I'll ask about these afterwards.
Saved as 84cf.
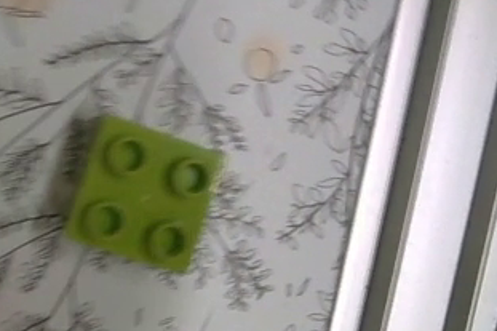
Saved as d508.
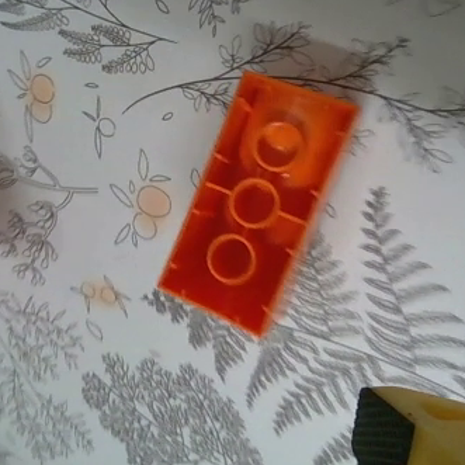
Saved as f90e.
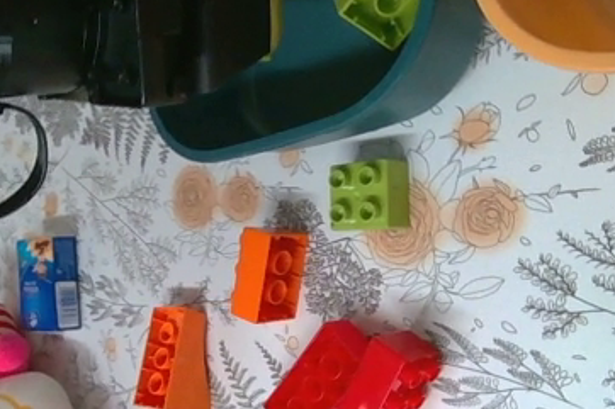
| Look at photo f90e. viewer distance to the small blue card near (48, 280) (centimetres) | 50.5 |
